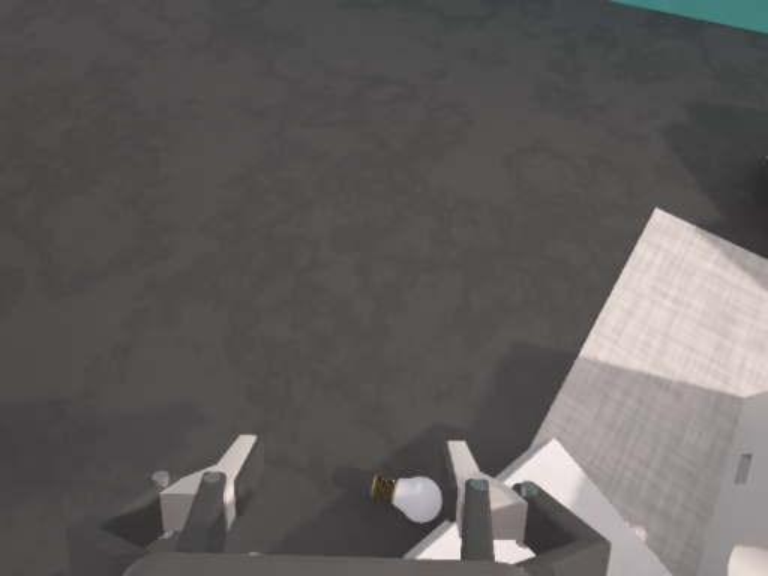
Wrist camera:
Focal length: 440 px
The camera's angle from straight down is 26 degrees.
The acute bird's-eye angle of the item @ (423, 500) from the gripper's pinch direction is 15 degrees.
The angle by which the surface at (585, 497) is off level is 0 degrees.
